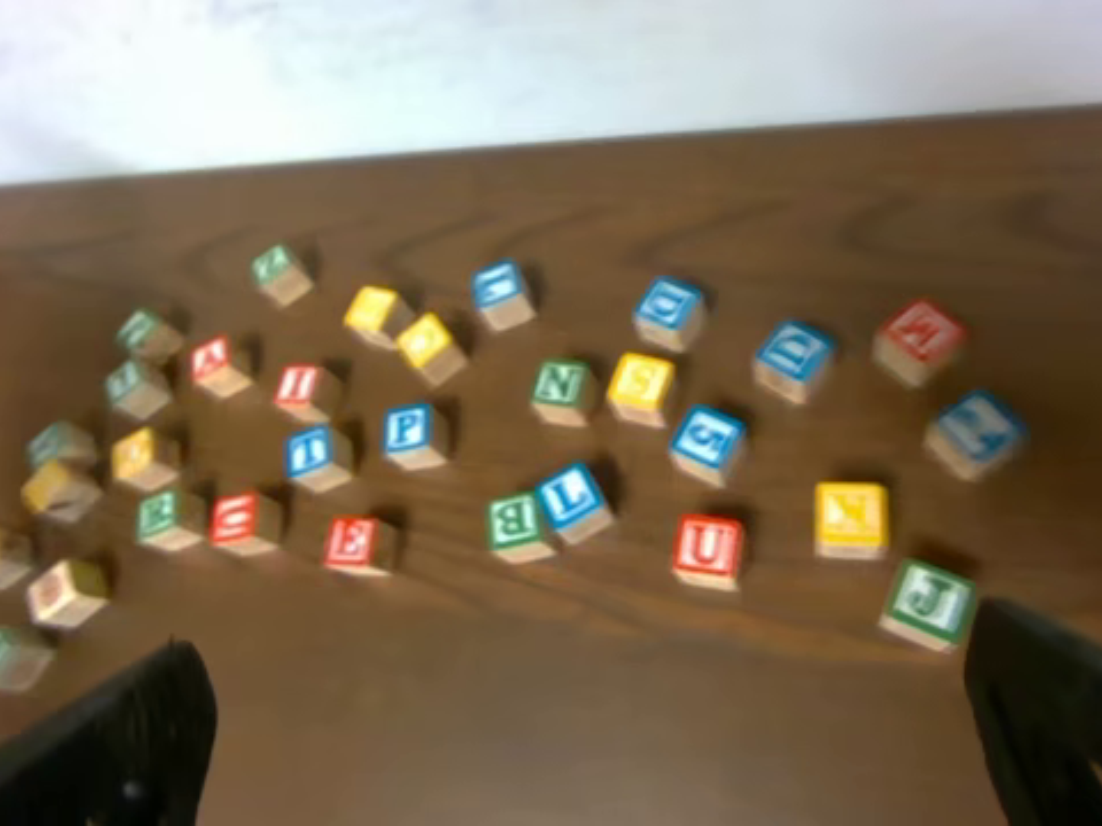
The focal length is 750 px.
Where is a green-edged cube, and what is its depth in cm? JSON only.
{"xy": [517, 535], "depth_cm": 40.7}
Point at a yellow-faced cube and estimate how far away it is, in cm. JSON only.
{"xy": [641, 388], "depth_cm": 42.1}
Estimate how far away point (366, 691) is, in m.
0.43
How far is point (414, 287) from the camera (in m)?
0.54
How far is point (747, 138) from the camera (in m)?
0.51
